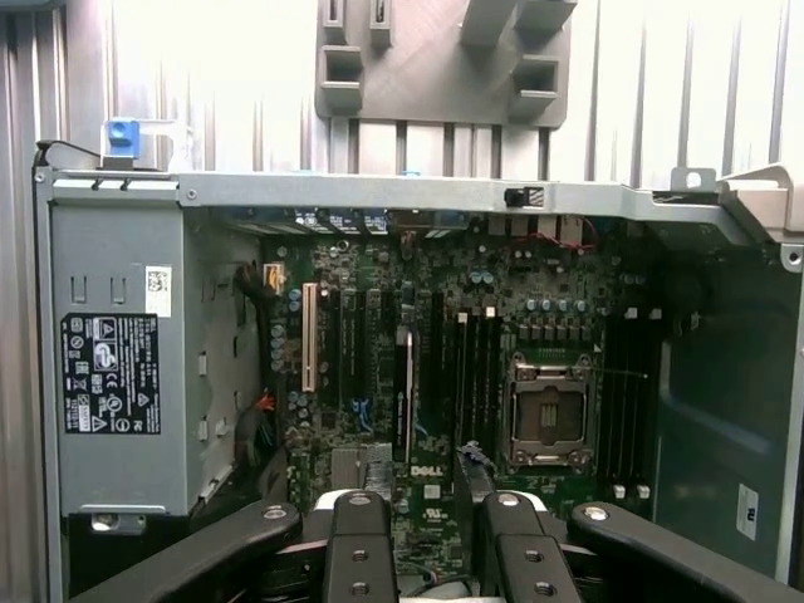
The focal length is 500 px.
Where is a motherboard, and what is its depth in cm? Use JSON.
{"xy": [484, 339], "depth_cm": 40.2}
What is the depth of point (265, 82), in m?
0.405
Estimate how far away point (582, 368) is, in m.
0.403
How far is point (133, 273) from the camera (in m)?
0.252
